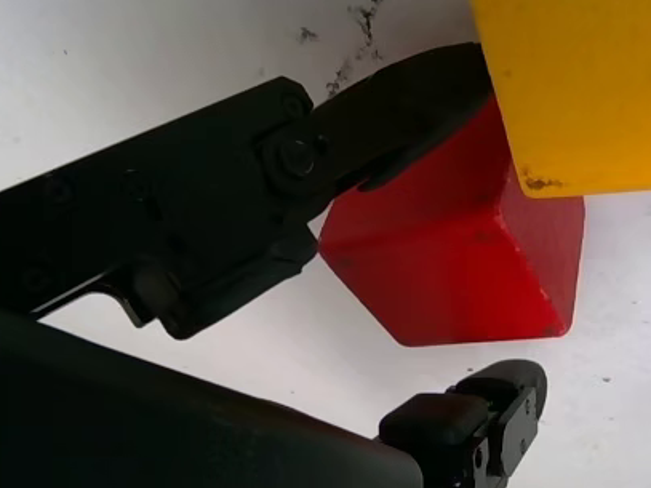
(1) What's the depth to the yellow block (centimeters)? A rough figure will do. Format: JSON
Solution: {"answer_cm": 9}
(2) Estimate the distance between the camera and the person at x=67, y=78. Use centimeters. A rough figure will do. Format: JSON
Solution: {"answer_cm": null}
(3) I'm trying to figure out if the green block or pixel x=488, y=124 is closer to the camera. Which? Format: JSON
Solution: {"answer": null}
(4) Determine whether the red block at x=464, y=252 is positioned at a distance of less than 26 cm from the camera. Format: JSON
Solution: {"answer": true}
(5) Which lies at a shorter distance from the camera: pixel x=519, y=24 or pixel x=445, y=181? Format: JSON
Solution: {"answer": "pixel x=519, y=24"}
